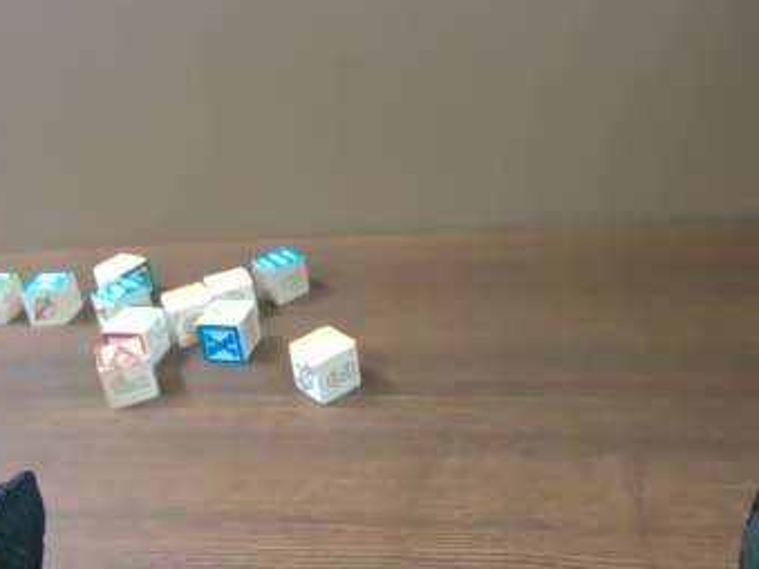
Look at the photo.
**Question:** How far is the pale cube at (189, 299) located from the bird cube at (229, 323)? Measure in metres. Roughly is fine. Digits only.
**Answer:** 0.05

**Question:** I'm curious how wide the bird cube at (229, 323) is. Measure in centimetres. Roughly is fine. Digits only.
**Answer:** 4

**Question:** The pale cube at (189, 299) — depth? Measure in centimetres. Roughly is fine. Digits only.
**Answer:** 50

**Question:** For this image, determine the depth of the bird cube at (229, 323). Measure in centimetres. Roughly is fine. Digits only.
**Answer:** 46

